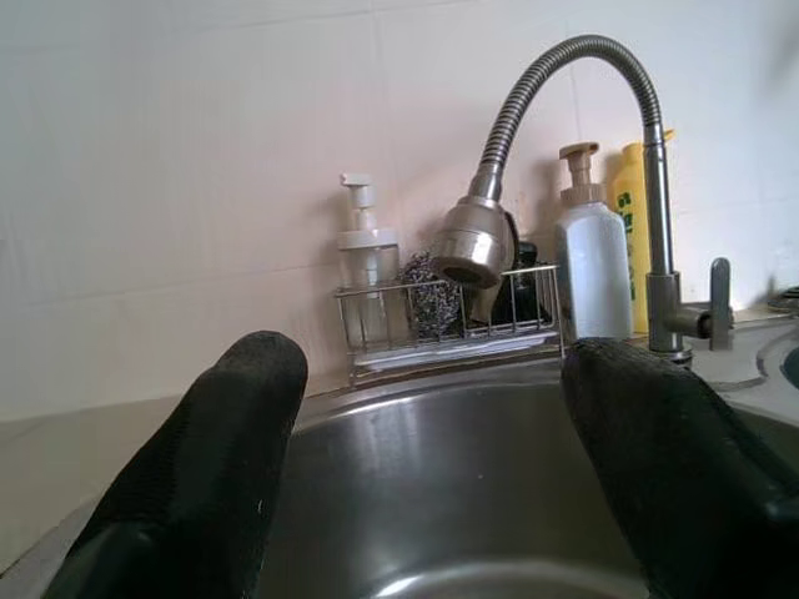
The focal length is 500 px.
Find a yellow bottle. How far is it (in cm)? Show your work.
Location: (628, 192)
Endpoints: (623, 148), (637, 332)
Apparent span = √((637 - 623)² + (332 - 148)²) = 185 px
Actual span ≈ 18.3 cm
Distance from the camera = focal length × actual span / apparent span = 500 × 18.3 / 185 = 49.5 cm
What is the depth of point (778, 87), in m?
0.525
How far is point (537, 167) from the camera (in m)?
0.512
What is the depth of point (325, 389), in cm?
45.7
